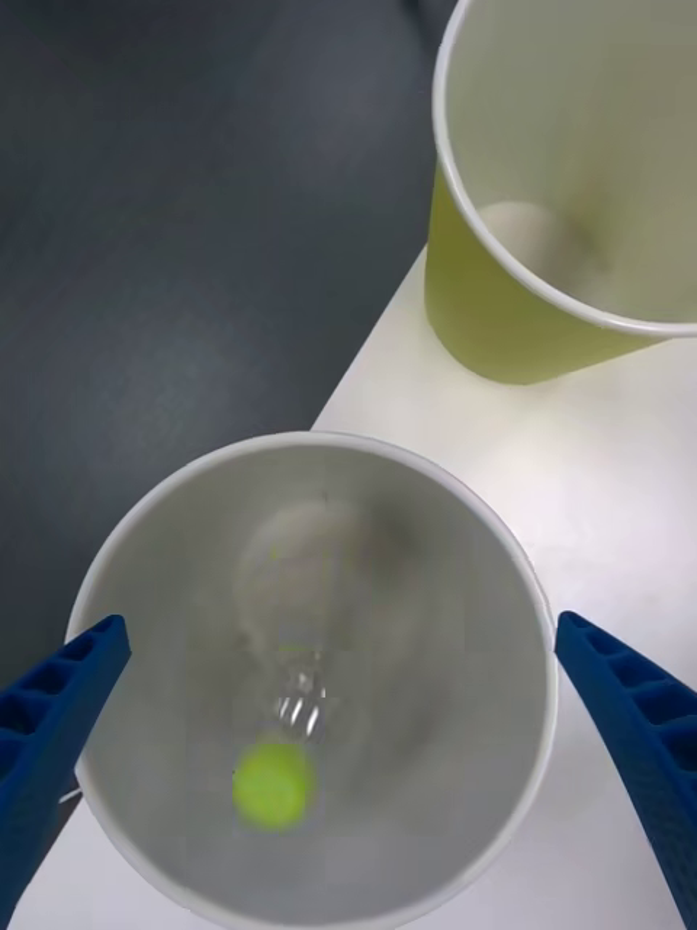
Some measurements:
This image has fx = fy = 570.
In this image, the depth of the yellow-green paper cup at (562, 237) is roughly 49 centimeters.
